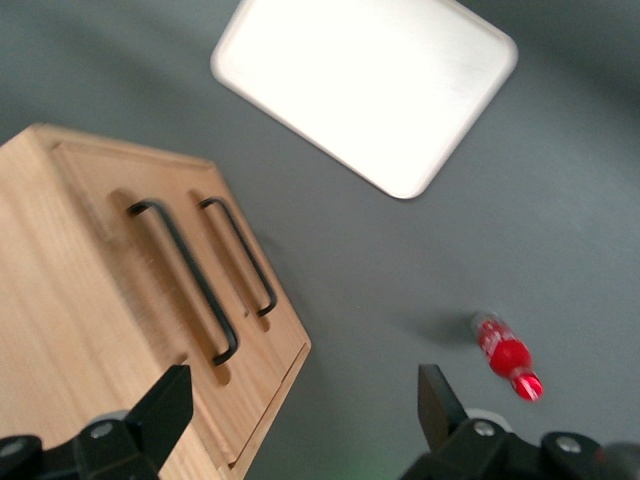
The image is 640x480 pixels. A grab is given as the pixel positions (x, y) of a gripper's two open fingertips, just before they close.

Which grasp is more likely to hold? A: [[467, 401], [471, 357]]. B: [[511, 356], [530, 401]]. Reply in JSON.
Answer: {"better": "B", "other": "misses"}

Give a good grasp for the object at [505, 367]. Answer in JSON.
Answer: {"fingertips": [[504, 400], [539, 355]]}

